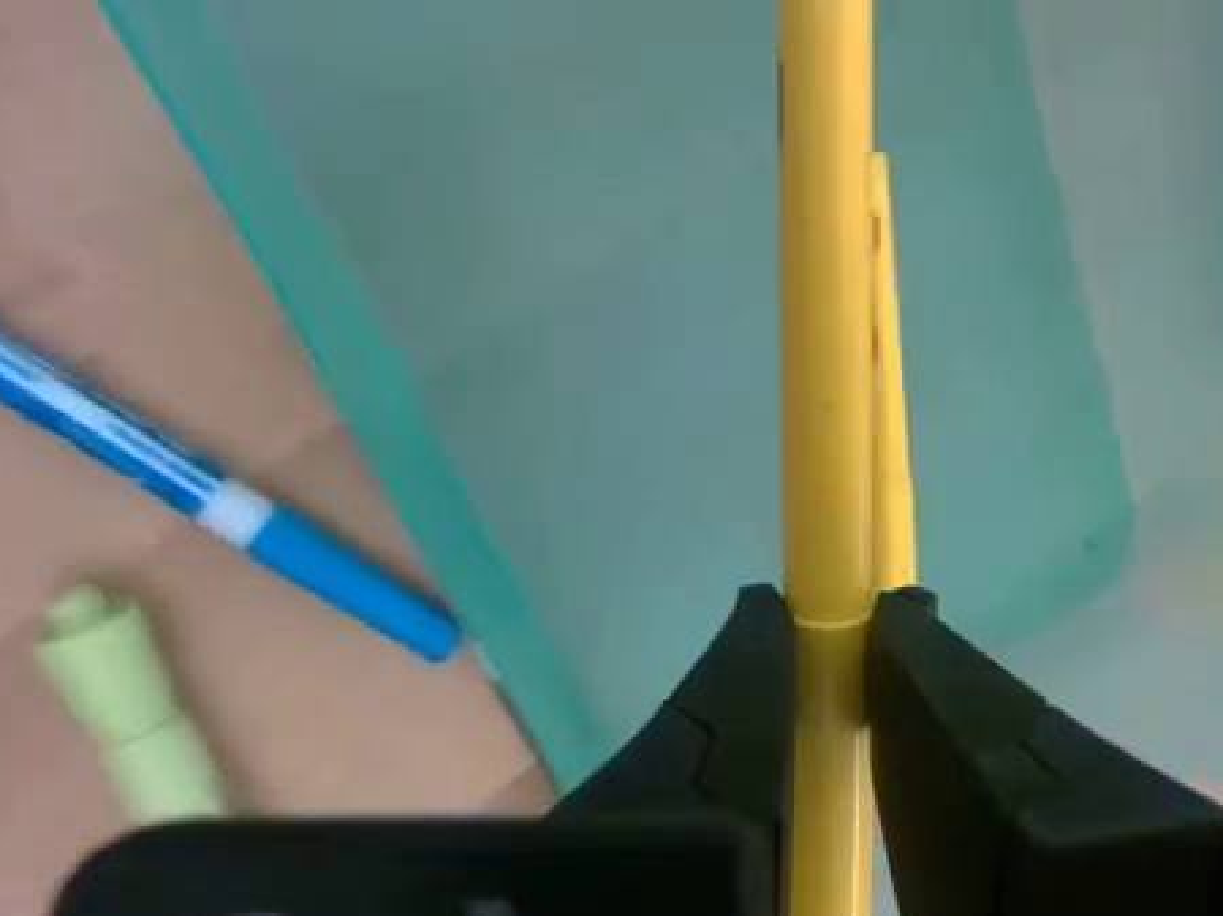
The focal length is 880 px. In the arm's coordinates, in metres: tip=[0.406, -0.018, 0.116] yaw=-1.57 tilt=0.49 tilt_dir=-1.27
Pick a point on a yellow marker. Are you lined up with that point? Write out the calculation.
Yellow marker: at (827, 324)
Spot straight below the gripper: (564, 476)
Offset right in the image ≈ -0.005 m (as if seen from straight overhead; perspective puts the point's pixel right of the landing spot)
Offset up in the image ≈ 0.038 m
Image right, in the arm's axes = (cos(yaw), sin(yaw)) = (cos(-1.57), sin(-1.57)) = (0.001, -1.000)
Image up, in the arm's axes = (-sin(yaw), cos(yaw)) = (1.000, 0.001)
Move = offset right × image right + offset up × image up = -0.005 × (0.001, -1.000) + 0.038 × (1.000, 0.001) = (0.038, 0.005) m
Target = tip + move = (0.406, -0.018) + (0.038, 0.005) = (0.444, -0.013) m
Distance to move = √(0.038² + 0.005²) = 0.038 m
Lined up (within 0.02 m)? 0.038 ≥ 0.02, so no
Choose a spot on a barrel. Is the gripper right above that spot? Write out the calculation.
Barrel: at (827, 577)
Spot straight below the gripper: (564, 476)
Offset right in the image ≈ -0.005 m (as if seen from straight overhead; perspective puts the point's pixel right of the landing spot)
Offset up in the image ≈ 0.012 m (as if seen from straight overhead; perspective puts the point's pixel below the landing spot)
Image right, in the arm's axes = (cos(yaw), sin(yaw)) = (cos(-1.57), sin(-1.57)) = (0.001, -1.000)
Image up, in the arm's axes = (-sin(yaw), cos(yaw)) = (1.000, 0.001)
Move = offset right × image right + offset up × image up = -0.005 × (0.001, -1.000) + 0.012 × (1.000, 0.001) = (0.012, 0.005) m
Target = tip + move = (0.406, -0.018) + (0.012, 0.005) = (0.418, -0.013) m
Distance to move = √(0.012² + 0.005²) = 0.013 m
Lined up (within 0.02 m)? 0.013 < 0.02, so yes
